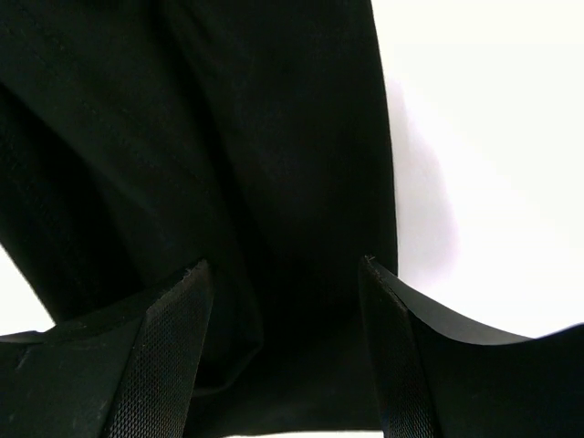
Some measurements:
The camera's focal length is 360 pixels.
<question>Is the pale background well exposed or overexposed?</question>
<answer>Overexposed</answer>
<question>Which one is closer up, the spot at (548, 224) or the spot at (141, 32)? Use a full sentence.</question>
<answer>Comparing the spot at (548, 224) with the spot at (141, 32), the nearer to the camera is the spot at (141, 32).</answer>
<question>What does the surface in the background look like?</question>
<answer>A plain white surface</answer>
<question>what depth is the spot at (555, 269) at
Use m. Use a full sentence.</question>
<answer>In this image, the depth of the spot at (555, 269) is roughly 0.186 m.</answer>
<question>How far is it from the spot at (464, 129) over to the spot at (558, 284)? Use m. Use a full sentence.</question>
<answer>Between the spot at (464, 129) and the spot at (558, 284), the distance is 0.104 m.</answer>
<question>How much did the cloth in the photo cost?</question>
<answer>The photo can't tell us what the cloth cost.</answer>
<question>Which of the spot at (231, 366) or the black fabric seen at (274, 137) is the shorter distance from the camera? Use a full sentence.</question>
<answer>The nearer to the camera, of the spot at (231, 366) and the black fabric seen at (274, 137), is the black fabric seen at (274, 137).</answer>
